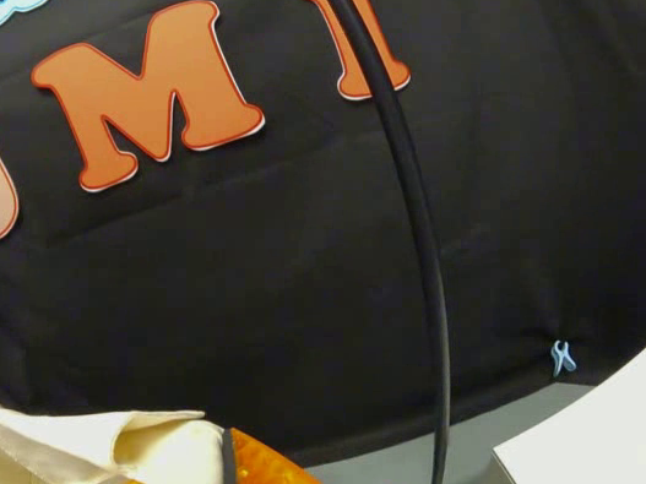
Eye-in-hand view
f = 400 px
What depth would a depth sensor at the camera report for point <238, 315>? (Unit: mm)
829 mm
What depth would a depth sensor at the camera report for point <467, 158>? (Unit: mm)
834 mm
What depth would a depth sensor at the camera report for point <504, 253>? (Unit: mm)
956 mm
